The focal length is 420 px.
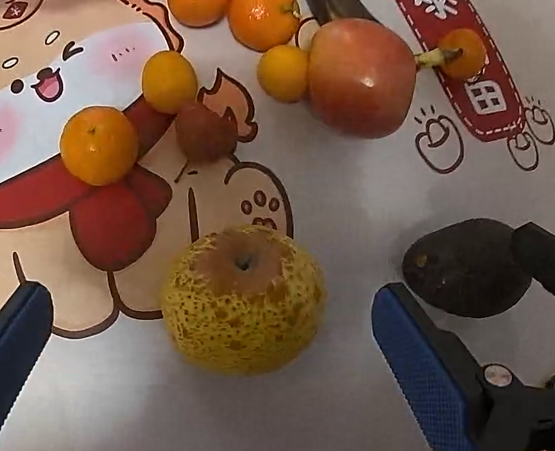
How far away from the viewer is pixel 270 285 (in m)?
0.159

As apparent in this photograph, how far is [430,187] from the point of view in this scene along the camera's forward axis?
258 mm

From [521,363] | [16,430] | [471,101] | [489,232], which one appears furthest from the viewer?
[471,101]

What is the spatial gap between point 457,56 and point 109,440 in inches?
12.55

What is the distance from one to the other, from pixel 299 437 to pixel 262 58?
21.3cm

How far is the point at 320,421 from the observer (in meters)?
0.212

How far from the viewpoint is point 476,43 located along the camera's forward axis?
25.5 cm

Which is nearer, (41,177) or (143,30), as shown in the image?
(41,177)

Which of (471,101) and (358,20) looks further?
(471,101)

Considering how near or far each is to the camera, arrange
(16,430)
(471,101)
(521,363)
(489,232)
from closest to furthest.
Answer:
(16,430), (489,232), (521,363), (471,101)

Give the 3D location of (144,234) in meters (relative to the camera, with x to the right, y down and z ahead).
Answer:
(-0.068, 0.006, 0.207)

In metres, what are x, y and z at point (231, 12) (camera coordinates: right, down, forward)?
(-0.024, -0.124, 0.218)

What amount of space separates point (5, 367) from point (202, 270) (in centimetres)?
9.3

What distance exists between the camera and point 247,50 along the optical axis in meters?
0.244

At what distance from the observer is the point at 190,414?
195 mm

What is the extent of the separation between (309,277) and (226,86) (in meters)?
0.131

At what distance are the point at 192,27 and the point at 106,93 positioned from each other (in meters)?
0.071

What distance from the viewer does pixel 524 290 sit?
21.2 cm

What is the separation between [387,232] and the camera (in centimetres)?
24.3

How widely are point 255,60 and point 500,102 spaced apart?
20.7 centimetres

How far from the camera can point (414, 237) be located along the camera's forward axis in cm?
24.7

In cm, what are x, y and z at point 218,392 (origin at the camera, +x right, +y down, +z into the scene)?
(-2.8, 8.7, 20.1)

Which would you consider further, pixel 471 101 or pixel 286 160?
pixel 471 101
